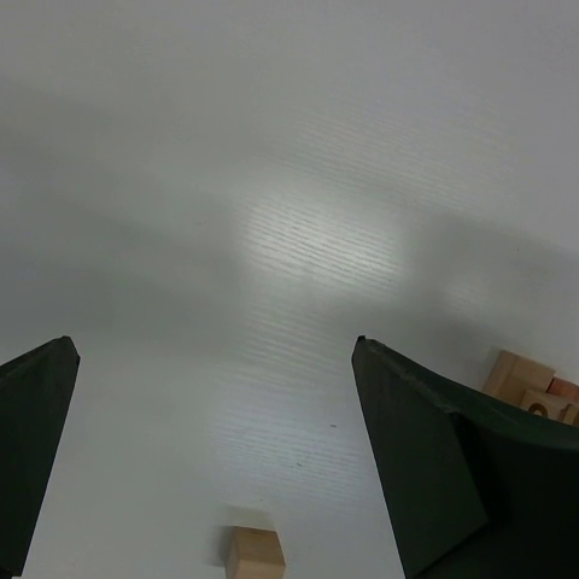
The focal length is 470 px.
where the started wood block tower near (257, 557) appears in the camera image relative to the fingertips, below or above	below
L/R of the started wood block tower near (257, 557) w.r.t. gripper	right
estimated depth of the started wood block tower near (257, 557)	283 mm
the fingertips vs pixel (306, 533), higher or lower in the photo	higher
